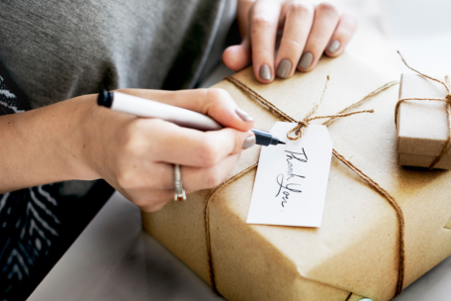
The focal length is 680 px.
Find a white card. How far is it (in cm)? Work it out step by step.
Position in the image: (292, 178)
Endpoints: (275, 224), (314, 125)
Span in pixels = sqrt((314 - 275)^2 + (224 - 125)^2) = 106 px
Real span ≈ 7.6 cm
Distance = focal length * real span / span in pixels = 680 * 7.6 / 106 = 48.8 cm
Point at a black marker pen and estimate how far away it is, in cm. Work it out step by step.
Position in the image: (171, 114)
Endpoints: (98, 96), (284, 144)
Span in pixels = sqrt((284 - 98)^2 + (144 - 96)^2) = 192 px
Real span ≈ 12.3 cm
Distance = focal length * real span / span in pixels = 680 * 12.3 / 192 = 43.6 cm
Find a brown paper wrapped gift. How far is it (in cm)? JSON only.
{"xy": [350, 215], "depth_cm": 46.8}
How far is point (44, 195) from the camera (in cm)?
59.0
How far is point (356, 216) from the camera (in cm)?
46.8
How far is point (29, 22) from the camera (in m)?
0.523
